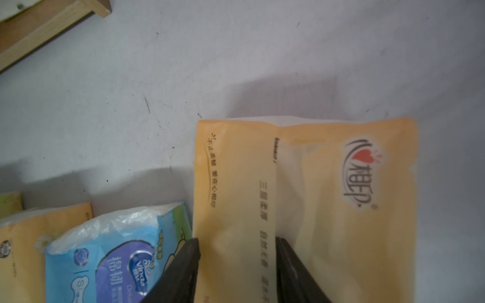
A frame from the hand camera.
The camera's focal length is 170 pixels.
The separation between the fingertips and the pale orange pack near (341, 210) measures 6cm.
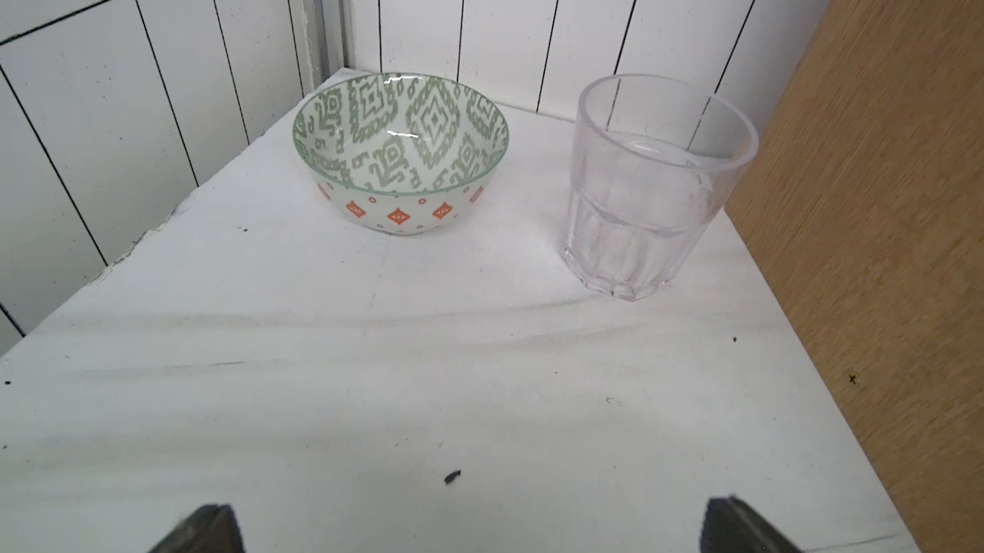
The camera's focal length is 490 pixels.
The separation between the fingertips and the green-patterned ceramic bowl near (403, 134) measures 26cm.
